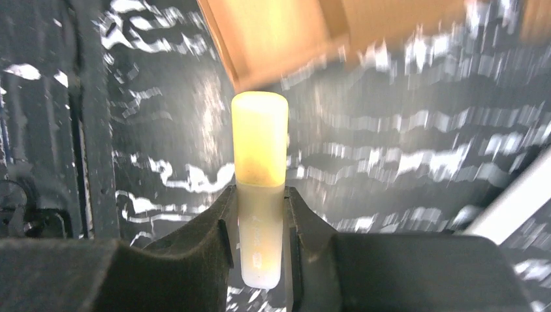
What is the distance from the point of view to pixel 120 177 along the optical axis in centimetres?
26.8

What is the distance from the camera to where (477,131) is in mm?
254

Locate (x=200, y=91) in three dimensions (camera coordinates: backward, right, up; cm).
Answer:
(-25.3, -6.7, 5.8)

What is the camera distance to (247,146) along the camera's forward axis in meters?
0.126

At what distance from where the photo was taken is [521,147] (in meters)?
0.256

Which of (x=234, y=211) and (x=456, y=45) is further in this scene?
(x=456, y=45)

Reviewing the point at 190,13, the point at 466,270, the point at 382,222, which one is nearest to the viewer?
the point at 466,270

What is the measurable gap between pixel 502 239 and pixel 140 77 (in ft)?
1.136

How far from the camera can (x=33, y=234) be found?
0.273m

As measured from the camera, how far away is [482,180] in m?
0.262

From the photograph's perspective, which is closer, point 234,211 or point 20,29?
point 234,211

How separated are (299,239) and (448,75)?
0.241 metres

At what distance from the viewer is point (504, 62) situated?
24.3 centimetres

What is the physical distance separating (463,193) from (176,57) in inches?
11.49

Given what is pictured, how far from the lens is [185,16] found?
24.2 cm

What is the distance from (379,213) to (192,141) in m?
0.189

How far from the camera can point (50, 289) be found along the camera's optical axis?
0.098 feet

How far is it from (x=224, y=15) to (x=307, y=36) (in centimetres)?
7.3

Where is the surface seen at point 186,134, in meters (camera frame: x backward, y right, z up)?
(-0.259, -0.082, 0.020)

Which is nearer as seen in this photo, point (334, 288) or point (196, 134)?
point (334, 288)

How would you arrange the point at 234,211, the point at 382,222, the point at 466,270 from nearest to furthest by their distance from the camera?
the point at 466,270 < the point at 234,211 < the point at 382,222

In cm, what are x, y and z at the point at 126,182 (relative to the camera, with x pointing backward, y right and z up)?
(-26.8, -14.2, -2.5)

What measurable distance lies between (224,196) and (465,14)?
255 millimetres
